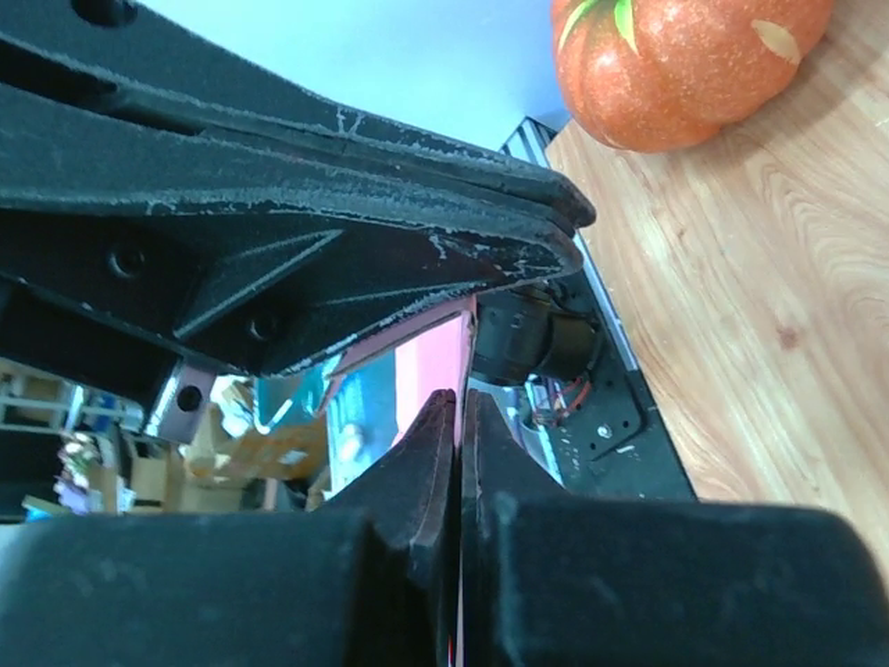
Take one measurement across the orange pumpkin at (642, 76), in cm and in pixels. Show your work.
Physical span ≈ 16.5 cm
Endpoints: (559, 76), (793, 76)
Span in the image = 793 - 559 = 234 px
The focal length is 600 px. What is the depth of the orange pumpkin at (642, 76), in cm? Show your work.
Depth = focal length · physical span / span in the image = 600 · 16.5 / 234 = 42.3 cm
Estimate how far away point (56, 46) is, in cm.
8.6
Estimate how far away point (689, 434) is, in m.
0.456
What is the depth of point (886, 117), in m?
0.382
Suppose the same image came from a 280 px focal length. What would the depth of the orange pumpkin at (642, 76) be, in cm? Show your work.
Depth = focal length · physical span / span in the image = 280 · 16.5 / 234 = 19.7 cm
